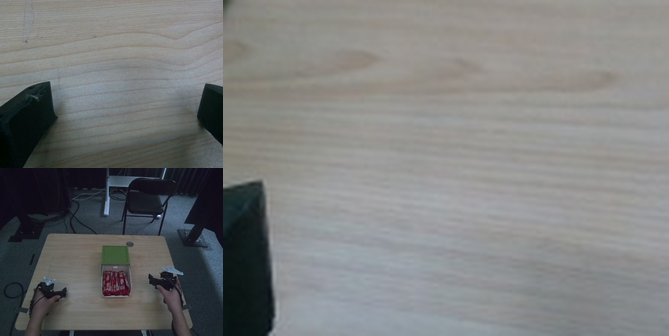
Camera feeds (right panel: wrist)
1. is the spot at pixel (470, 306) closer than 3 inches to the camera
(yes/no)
no
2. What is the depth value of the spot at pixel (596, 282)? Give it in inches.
7.2 inches
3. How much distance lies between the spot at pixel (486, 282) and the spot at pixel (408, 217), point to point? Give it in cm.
3.2 centimetres
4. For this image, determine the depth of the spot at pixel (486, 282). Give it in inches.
7.4 inches
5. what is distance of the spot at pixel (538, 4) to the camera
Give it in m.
0.254 metres
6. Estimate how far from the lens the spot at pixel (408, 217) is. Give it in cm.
20.3 centimetres
